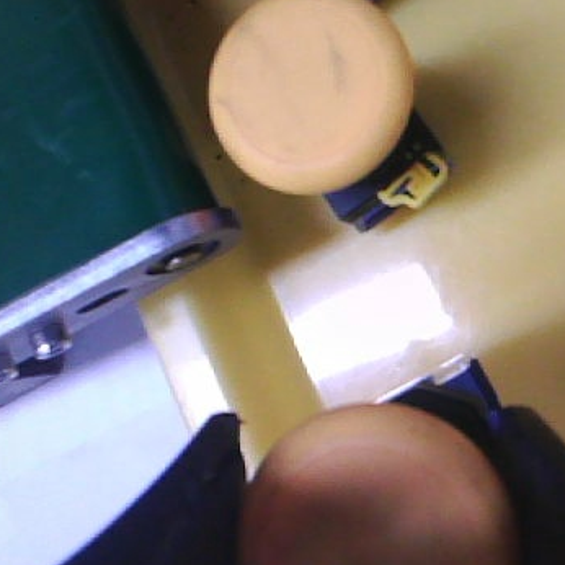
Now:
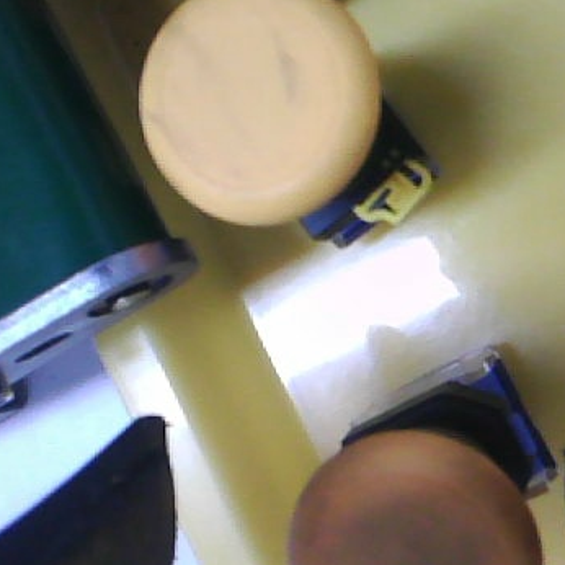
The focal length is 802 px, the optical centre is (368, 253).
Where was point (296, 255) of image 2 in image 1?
[319, 240]
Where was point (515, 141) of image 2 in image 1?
[520, 148]
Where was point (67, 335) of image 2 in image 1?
[124, 291]
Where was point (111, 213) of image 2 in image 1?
[174, 183]
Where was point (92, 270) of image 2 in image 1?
[155, 229]
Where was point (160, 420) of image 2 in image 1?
moved
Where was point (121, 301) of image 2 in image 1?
[175, 261]
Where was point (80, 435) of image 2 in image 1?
[112, 400]
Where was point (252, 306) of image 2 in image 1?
[278, 287]
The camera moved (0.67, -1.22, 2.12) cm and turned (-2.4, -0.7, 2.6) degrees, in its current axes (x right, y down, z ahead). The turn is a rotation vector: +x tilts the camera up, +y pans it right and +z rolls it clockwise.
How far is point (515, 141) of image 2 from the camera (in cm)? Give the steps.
In image 1: (520, 148)
Lens distortion: small
Corrected for the turn = (520, 148) rotated by (2.4, 0.7, -2.6) degrees = (525, 106)
Shift in y = 106 − 141 = -35 px
Pixels from centre = 106 − 253 = -147 px
Depth = (focal length × move down − pixels from centre × move ahead) ÷ shift = (802 × (-1.22) − (-147) × 2.12) ÷ (-35) = (-978.44 − (-311.64)) ÷ (-35) = -666.8 ÷ (-35) = 19.1 cm
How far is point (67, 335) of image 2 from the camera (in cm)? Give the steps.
In image 1: (124, 291)
Lens distortion: small
Corrected for the turn = (124, 291) rotated by (2.4, 0.7, -2.6) degrees = (136, 268)
Shift in x = 136 − 67 = 69 px
Pixels from centre = 136 − 368 = -232 px
Depth = (focal length × move right − pixels from centre × move ahead) ÷ shift = (802 × 0.67 − (-232) × 2.12) ÷ 69 = (537.34 − (-491.84)) ÷ 69 = 1029.18 ÷ 69 = 14.9 cm
